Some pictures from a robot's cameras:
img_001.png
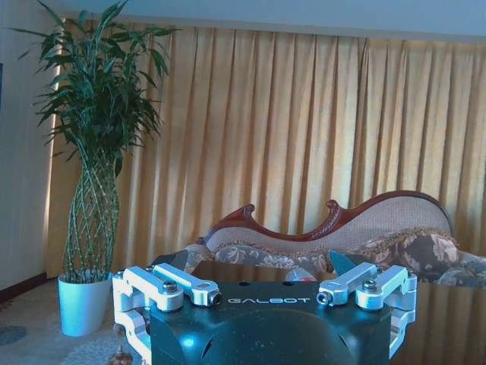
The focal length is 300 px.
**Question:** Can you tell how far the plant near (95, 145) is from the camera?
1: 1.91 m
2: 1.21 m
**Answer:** 1: 1.91 m

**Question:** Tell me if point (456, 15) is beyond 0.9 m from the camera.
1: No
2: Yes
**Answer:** 2: Yes

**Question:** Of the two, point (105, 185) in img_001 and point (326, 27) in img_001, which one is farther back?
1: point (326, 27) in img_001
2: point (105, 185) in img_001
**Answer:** 1: point (326, 27) in img_001

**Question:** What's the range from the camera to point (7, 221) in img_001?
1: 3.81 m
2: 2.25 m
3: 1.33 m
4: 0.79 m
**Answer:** 2: 2.25 m

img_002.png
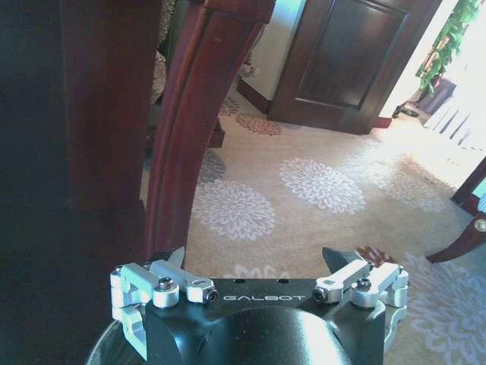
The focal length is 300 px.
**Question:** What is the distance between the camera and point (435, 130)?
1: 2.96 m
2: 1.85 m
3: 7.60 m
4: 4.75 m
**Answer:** 1: 2.96 m

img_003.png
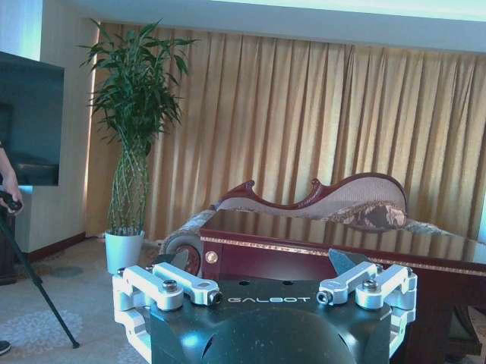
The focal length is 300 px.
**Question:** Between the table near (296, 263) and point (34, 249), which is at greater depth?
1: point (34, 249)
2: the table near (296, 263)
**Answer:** 1: point (34, 249)

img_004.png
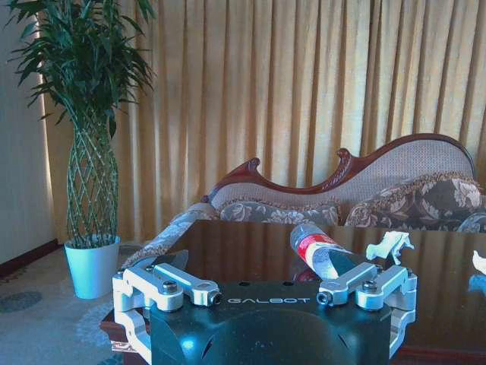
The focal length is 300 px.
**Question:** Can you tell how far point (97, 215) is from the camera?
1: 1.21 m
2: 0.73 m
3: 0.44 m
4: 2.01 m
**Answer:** 4: 2.01 m

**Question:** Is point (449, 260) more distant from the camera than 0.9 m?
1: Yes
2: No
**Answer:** 2: No

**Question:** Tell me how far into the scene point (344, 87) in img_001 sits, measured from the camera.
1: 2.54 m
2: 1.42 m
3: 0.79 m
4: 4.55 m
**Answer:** 1: 2.54 m

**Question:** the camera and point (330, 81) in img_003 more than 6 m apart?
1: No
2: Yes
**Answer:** 1: No

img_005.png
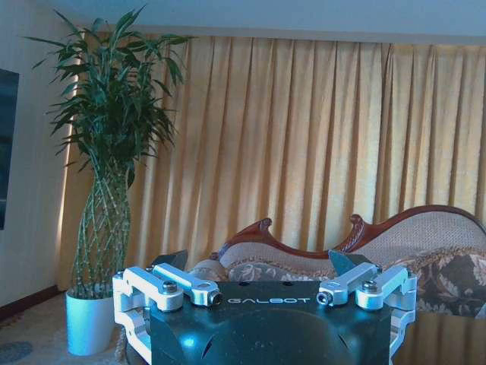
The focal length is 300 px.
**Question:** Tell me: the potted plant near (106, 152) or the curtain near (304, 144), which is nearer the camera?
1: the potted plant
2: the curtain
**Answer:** 1: the potted plant

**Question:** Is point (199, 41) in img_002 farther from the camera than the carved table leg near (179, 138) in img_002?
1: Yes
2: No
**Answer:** 2: No

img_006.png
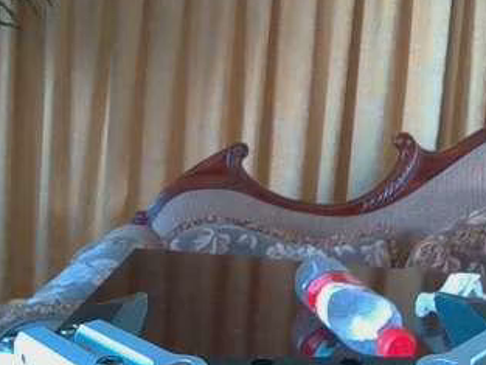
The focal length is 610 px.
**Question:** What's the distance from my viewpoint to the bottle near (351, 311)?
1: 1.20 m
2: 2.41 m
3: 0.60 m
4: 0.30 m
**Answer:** 3: 0.60 m

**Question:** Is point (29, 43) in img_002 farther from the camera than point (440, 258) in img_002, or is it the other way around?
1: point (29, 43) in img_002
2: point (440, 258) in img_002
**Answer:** 2: point (440, 258) in img_002

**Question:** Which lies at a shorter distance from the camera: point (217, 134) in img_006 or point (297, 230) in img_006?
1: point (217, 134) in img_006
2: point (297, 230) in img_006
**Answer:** 2: point (297, 230) in img_006

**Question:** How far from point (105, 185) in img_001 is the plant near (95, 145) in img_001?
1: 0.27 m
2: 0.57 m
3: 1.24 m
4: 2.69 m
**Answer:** 1: 0.27 m

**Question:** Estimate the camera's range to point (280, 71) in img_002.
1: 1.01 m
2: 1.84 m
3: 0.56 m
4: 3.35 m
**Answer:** 2: 1.84 m

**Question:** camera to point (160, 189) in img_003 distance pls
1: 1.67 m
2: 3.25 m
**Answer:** 2: 3.25 m

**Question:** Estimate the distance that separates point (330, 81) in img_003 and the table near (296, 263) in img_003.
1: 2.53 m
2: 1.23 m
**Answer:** 1: 2.53 m

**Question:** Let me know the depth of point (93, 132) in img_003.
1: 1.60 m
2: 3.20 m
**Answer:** 2: 3.20 m

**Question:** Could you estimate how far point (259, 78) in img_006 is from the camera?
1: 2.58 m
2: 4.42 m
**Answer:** 1: 2.58 m

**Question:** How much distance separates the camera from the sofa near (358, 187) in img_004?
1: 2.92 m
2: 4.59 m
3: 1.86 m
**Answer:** 3: 1.86 m

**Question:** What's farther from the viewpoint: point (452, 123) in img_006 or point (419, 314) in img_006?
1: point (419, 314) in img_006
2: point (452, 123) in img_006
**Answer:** 2: point (452, 123) in img_006

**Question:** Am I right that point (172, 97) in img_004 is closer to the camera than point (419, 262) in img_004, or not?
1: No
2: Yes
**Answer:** 1: No

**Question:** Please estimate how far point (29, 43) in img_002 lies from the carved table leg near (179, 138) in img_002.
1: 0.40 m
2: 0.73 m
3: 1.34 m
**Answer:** 1: 0.40 m

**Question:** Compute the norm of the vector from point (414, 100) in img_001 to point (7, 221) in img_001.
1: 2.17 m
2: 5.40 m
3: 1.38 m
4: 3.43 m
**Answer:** 4: 3.43 m

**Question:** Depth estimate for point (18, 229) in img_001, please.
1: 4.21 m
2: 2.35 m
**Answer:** 2: 2.35 m

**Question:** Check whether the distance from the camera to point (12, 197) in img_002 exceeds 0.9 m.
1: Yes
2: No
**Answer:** 2: No

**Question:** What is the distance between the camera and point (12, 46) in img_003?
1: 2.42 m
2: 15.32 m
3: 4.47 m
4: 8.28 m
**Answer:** 1: 2.42 m

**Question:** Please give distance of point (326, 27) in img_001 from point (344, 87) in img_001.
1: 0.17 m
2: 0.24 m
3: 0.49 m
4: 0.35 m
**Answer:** 3: 0.49 m

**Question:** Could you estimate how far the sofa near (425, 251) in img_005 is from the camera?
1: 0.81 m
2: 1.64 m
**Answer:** 2: 1.64 m

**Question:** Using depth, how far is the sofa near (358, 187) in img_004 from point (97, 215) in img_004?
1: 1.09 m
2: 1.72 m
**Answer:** 2: 1.72 m

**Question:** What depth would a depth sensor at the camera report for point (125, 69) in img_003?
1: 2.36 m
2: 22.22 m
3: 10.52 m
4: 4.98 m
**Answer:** 1: 2.36 m

